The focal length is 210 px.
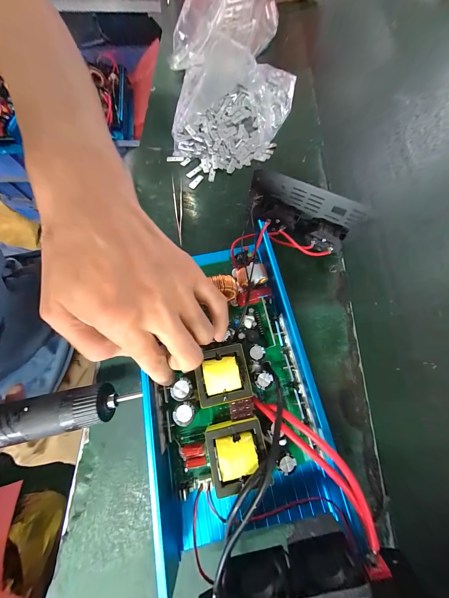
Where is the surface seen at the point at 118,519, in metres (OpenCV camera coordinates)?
(-0.093, 0.194, 0.182)

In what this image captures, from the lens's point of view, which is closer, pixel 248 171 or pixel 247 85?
pixel 248 171

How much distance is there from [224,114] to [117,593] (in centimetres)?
57.0

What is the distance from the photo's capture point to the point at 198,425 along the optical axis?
0.188 meters

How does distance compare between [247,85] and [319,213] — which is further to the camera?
[247,85]

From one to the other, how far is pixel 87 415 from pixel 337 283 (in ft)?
0.936

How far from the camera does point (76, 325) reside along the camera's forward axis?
0.125 m

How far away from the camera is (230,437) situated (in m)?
0.161

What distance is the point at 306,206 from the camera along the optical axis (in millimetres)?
242

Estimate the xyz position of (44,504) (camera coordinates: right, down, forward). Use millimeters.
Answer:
(-609, 697, 702)

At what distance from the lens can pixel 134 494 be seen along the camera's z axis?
0.187 metres

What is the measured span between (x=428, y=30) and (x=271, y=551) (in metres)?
1.201

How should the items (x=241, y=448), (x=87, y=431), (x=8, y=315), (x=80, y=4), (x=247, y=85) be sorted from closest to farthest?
(x=241, y=448), (x=87, y=431), (x=8, y=315), (x=247, y=85), (x=80, y=4)

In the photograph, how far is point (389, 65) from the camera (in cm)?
65.7

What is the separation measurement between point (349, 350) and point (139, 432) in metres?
0.229

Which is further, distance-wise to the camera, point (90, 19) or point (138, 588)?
point (90, 19)

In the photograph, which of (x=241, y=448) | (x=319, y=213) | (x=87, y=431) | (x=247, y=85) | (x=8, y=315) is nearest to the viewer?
(x=241, y=448)

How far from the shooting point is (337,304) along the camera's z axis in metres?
0.237

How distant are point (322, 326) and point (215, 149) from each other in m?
0.289

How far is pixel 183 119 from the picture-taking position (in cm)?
31.7

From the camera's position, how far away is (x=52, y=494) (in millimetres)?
747

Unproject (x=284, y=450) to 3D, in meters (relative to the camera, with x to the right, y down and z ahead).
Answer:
(0.046, 0.117, 0.160)

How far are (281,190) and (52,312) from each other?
0.816ft
